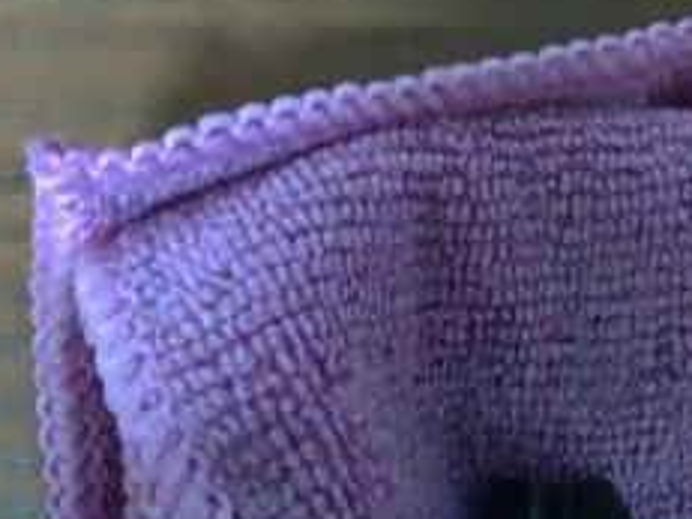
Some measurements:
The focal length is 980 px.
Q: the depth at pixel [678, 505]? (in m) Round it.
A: about 0.10 m
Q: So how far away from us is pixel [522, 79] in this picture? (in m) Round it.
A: about 0.10 m
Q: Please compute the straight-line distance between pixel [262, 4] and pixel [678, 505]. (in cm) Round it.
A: about 7 cm
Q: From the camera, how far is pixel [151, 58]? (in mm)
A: about 107 mm
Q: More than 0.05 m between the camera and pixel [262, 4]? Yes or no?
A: yes
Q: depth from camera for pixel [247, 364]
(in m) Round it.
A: about 0.09 m
